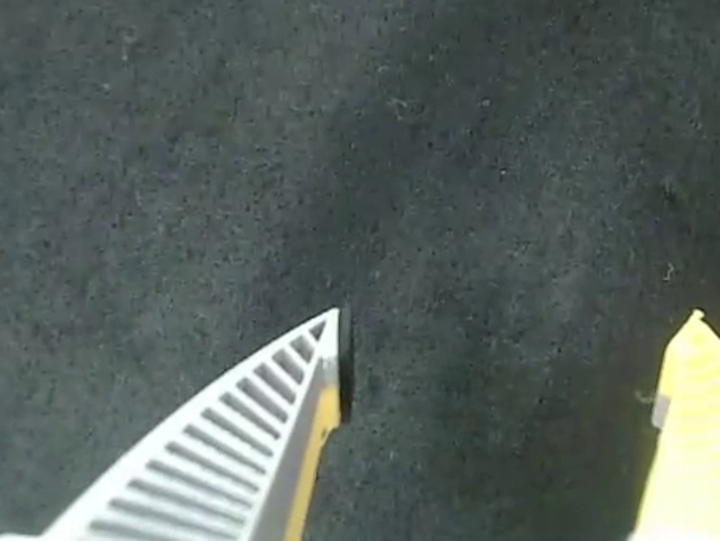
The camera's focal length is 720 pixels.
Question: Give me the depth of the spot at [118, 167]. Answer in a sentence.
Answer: It's 17.7 centimetres away.

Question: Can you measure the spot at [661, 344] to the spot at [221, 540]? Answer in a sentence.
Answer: That's roughly 12.7 centimetres.

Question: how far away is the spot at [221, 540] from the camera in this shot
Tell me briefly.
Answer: Around 8.6 centimetres.

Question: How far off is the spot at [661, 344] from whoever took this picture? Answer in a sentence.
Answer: It's roughly 17.6 centimetres from the lens.

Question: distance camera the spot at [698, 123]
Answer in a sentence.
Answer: It's about 18.0 centimetres away.

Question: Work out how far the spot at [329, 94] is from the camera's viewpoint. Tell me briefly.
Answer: 17.9 centimetres from the camera.

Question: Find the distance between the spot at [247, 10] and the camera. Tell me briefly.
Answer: 18.0 centimetres.

